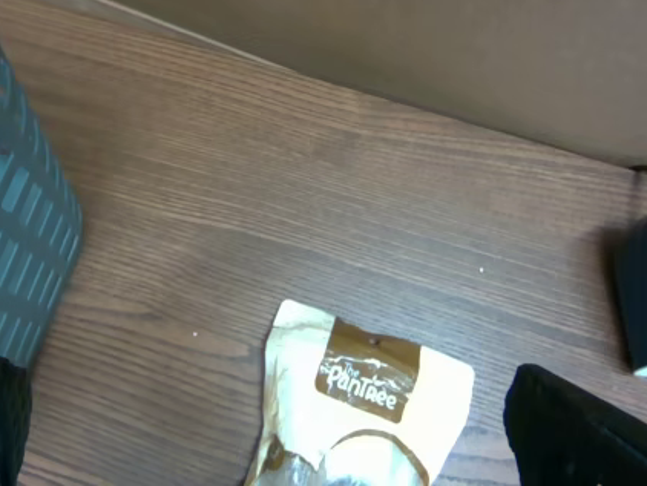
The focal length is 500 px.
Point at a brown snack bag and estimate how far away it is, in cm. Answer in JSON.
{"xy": [368, 394], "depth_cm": 35.6}
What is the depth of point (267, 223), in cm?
42.7
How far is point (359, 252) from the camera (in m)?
0.42
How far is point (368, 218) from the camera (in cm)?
43.0
